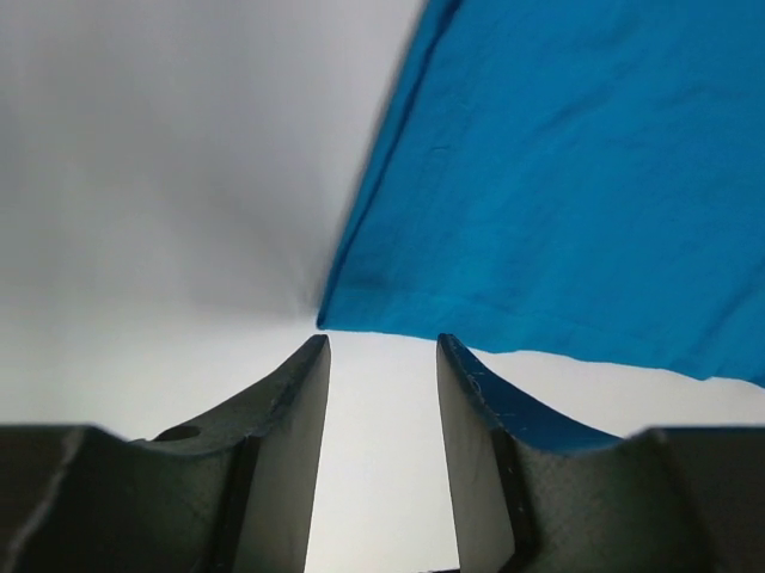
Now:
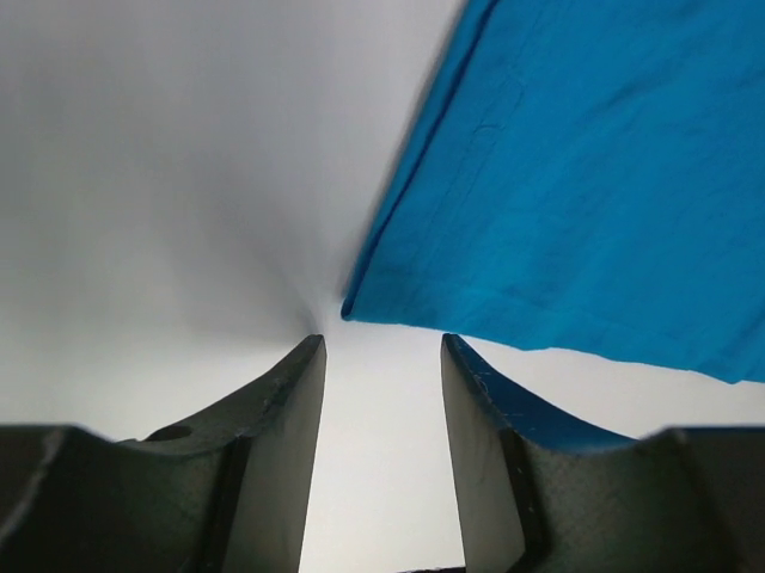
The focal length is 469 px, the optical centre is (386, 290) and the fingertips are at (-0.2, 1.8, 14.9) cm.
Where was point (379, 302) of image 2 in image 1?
[351, 312]
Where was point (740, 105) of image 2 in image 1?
[676, 120]
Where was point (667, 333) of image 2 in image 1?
[633, 334]
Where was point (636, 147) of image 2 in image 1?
[582, 161]
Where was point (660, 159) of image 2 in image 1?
[607, 171]
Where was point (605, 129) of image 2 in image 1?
[551, 146]
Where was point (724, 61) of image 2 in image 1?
[657, 81]
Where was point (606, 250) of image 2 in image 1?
[564, 256]
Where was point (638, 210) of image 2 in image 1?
[592, 219]
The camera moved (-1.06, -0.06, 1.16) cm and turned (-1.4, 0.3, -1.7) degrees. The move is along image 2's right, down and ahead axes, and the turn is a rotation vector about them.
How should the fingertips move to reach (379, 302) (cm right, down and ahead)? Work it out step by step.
Same point in image 1: (351, 312)
Lens distortion: small
With the camera's turn undone = (351, 312) rotated by (1.4, -0.3, 1.7) degrees = (348, 299)
Shift in x = 348 - 379 = -31 px
Pixels from centre = 348 - 386 = -38 px
Depth = (focal length × move right - pixels from centre × move ahead) / shift = (469 × (-1.06) - (-38) × 1.16) / (-31) = (-497.14 - (-44.08)) / (-31) = -453.06 / (-31) = 14.6 cm
Right of the camera = (x - centre x) × depth / focal length = (379 - 386) × 14.6 / 469 = -0.2 cm
Down from the camera = (y - centre y) × depth / focal length = (302 - 290) × 14.6 / 469 = 0.4 cm
From the fingertips = (right, down, depth) - fingertips = (-0.2, 0.4, 14.6) - (-0.2, 1.8, 14.9) = (0.0, -1.4, -0.3) cm
Between the fingers? maybe
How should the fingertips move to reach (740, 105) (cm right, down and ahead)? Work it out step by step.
Same point in image 1: (676, 120)
Lens distortion: small
With the camera's turn undone = (676, 120) rotated by (1.4, -0.3, 1.7) degrees = (680, 116)
Shift in x = 680 - 740 = -60 px
Pixels from centre = 680 - 386 = 294 px
Depth = (focal length × move right - pixels from centre × move ahead) / shift = (469 × (-1.06) - 294 × 1.16) / (-60) = (-497.14 - 341.04) / (-60) = -838.18 / (-60) = 14.0 cm
Right of the camera ≈ 10.7 cm
Down from the camera ≈ -5.6 cm
From the fingertips = (right, down, depth) - fingertips = (10.7, -5.6, 14.0) - (-0.2, 1.8, 14.9) = (10.9, -7.4, -0.9) cm
Between the fingers? no
